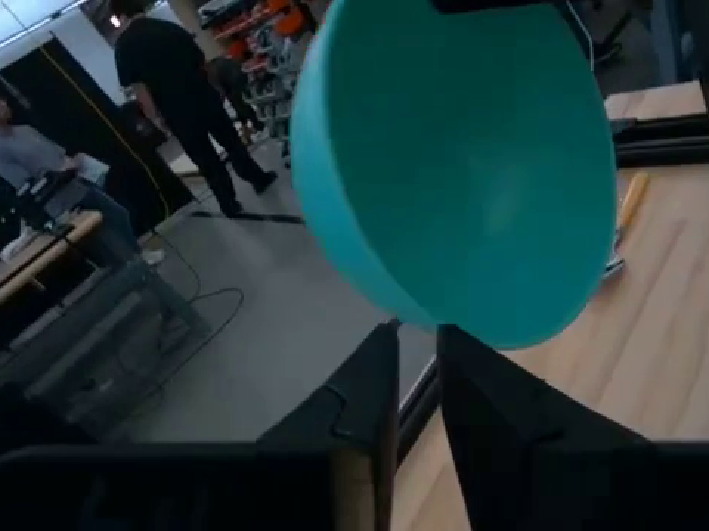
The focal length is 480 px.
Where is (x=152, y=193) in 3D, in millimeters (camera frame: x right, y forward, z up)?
(-1838, 4461, 654)

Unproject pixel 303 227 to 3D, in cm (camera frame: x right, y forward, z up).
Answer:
(-33.8, 324.6, 25.2)

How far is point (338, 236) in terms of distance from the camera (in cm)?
14.7

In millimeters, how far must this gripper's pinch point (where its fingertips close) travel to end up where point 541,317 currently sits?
94

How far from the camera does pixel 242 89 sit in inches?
147.22

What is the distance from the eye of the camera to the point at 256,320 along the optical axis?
2614 mm

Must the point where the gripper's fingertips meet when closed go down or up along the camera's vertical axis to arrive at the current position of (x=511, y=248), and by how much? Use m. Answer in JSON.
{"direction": "up", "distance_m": 0.028}

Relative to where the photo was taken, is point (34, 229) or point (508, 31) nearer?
point (508, 31)

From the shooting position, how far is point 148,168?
14.581 feet

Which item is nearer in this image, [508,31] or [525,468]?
[525,468]

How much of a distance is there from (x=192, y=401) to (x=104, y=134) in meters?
2.929

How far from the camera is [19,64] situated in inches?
151.52

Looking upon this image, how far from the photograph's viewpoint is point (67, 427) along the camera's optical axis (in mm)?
2034

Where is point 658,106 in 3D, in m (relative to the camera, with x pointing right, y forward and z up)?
(0.402, 0.611, 0.210)

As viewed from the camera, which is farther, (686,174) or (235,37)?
(235,37)

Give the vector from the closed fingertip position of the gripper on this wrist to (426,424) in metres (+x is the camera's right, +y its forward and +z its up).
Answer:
(0.052, 0.336, -0.129)

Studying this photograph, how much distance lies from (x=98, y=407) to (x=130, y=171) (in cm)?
245.0

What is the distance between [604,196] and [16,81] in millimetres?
4752

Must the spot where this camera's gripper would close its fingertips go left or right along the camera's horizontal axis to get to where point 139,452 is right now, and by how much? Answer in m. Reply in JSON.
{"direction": "left", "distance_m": 0.031}

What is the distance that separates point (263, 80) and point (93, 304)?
2.035 m

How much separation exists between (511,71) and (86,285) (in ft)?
9.790

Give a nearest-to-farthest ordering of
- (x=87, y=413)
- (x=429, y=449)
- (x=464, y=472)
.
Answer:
(x=464, y=472) < (x=429, y=449) < (x=87, y=413)

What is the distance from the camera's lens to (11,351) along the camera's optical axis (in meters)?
2.528

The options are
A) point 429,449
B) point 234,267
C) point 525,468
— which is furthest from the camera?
point 234,267

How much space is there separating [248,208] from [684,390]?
13.038ft

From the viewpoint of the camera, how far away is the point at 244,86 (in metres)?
3.742

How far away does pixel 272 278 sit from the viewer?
2.901m
